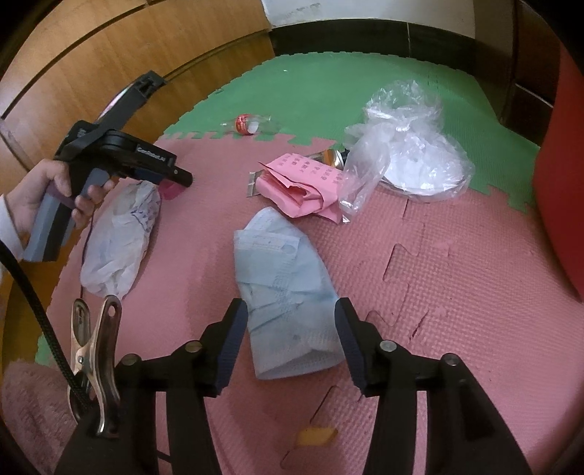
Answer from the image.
**Give me the depth of the spot at pixel (199, 171). [millimetres] No need to be exact. Don't use digits.**
two hundred eighty-five millimetres

**The spot at pixel (143, 323) is how far from the camera, in millimetres? No need to be exact. Don't use digits.**
one hundred eighty-four millimetres

**Which of the spot at pixel (288, 346) and the spot at pixel (286, 160) is at the greater distance from the camera?**
the spot at pixel (286, 160)

**the spot at pixel (392, 267) vs the spot at pixel (219, 156), which is further away**
the spot at pixel (219, 156)

**How much distance lies between the spot at pixel (392, 267) and the spot at pixel (423, 121), point to point, in millimetres? No need to be exact. Don't use digits.**
one hundred fifty-one millimetres

**Quick sanity check: the spot at pixel (423, 121) more than 300 millimetres out from the camera? (Y/N)**
N

